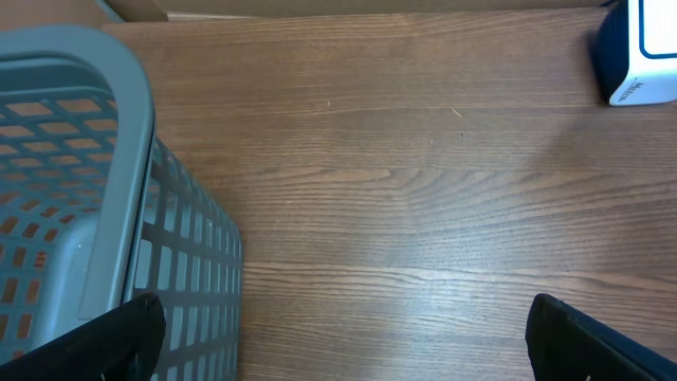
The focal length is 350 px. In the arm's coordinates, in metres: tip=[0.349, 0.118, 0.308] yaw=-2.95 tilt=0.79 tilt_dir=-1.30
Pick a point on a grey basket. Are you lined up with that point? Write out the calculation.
Grey basket: pixel (119, 232)
Going straight down, the gripper lands at: (361, 311)
Error right in the image ≈ -0.100 m
Error up in the image ≈ 0.032 m
Image right, in the arm's axes = (cos(yaw), sin(yaw)) = (cos(-2.95), sin(-2.95)) = (-0.982, -0.190)
Image up, in the arm's axes = (-sin(yaw), cos(yaw)) = (0.190, -0.982)
Move = error right * image right + error up * image up = -0.100 * (-0.982, -0.190) + 0.032 * (0.190, -0.982) = (0.104, -0.012) m
Goal = tip + move = (0.349, 0.118) + (0.104, -0.012) = (0.453, 0.106) m
Length of the move = sqrt(0.104^2 + (-0.012)^2) = 0.105 m
Lined up (within 0.02 m)? 0.105 >= 0.02, so no
